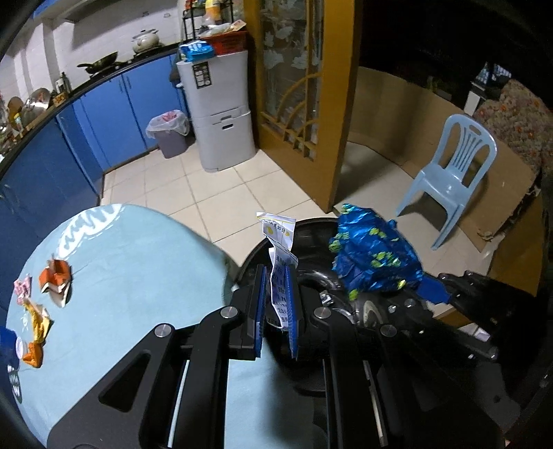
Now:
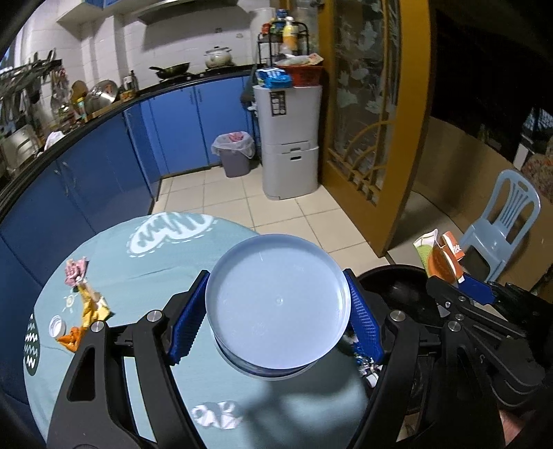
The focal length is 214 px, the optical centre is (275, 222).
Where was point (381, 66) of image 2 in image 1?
[305, 21]
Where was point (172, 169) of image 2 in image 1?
[113, 162]
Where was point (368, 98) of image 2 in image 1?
[294, 55]
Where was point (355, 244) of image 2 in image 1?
[300, 203]
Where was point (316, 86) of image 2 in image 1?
[240, 52]
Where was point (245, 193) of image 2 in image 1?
[185, 171]
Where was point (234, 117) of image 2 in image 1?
[167, 97]
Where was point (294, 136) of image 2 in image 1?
[223, 105]
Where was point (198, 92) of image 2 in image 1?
[126, 79]
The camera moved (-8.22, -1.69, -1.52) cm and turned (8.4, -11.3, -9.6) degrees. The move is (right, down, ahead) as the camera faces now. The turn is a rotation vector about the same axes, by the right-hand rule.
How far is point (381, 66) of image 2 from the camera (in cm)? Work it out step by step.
In image 1: (305, 21)
Lens distortion: too large to triangulate
Depth ≈ 58.6 cm
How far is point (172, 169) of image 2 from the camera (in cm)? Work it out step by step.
In image 1: (113, 162)
Lens distortion: too large to triangulate
Depth ≈ 165.6 cm
